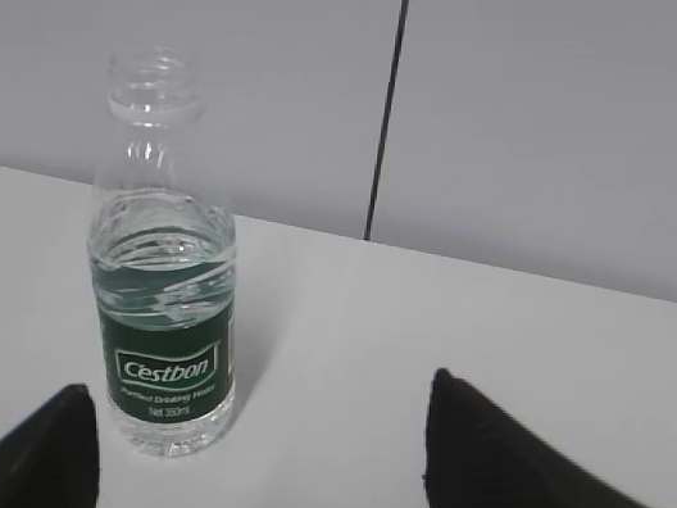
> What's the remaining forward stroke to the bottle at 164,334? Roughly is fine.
13 centimetres
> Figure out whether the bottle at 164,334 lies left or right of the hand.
left
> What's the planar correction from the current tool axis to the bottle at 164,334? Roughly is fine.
left 4 centimetres; down 5 centimetres
